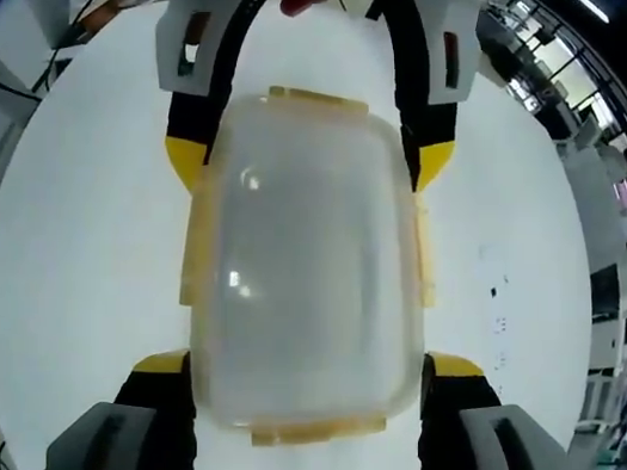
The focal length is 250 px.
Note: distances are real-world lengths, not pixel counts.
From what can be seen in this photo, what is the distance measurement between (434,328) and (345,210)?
0.13 meters

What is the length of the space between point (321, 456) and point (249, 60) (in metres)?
0.39

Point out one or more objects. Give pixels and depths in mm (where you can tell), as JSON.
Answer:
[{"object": "yellow latches", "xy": [317, 101]}, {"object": "lid", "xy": [305, 253], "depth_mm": 157}]

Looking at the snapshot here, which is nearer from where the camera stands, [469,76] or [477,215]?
[469,76]

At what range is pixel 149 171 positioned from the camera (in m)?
0.17

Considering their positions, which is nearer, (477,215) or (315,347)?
(315,347)

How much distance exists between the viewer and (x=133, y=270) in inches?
5.71

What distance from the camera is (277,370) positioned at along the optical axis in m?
0.13

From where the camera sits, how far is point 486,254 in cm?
23.6

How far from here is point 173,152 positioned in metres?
0.10

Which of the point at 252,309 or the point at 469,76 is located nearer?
the point at 469,76

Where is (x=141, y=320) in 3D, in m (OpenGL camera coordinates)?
(-0.117, -0.058, -0.137)

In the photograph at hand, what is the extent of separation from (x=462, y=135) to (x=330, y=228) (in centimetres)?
27.2

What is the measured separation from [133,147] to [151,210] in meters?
0.07

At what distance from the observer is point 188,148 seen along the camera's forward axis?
0.316 ft

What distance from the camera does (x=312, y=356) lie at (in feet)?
0.45

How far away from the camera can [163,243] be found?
0.16m

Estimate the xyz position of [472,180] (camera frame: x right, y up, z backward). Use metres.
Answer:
(0.197, 0.069, -0.264)
